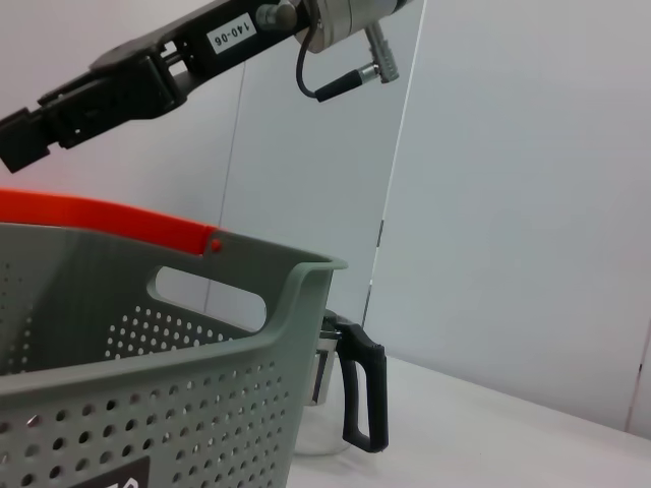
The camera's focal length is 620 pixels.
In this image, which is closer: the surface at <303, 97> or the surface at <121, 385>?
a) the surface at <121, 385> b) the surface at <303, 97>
a
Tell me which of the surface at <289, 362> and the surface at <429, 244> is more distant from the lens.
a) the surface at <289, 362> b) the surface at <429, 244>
b
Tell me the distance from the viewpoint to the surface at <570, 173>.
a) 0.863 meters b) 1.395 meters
a
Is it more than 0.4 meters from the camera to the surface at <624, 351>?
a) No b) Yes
b
